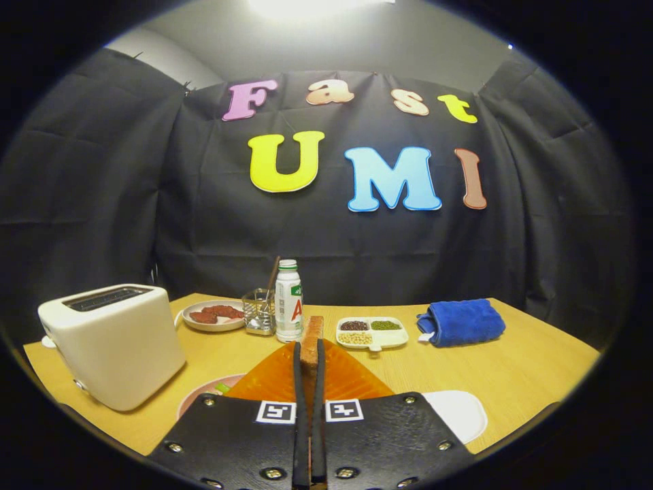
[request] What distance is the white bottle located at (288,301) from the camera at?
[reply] Close to 43.8cm.
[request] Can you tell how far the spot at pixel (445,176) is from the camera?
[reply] Estimated at 81.0cm.
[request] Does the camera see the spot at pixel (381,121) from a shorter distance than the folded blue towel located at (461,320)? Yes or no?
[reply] no
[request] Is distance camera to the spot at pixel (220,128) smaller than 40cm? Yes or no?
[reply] no
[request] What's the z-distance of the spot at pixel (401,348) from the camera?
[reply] Depth: 39.1cm.
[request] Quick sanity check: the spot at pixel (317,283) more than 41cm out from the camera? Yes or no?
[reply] yes
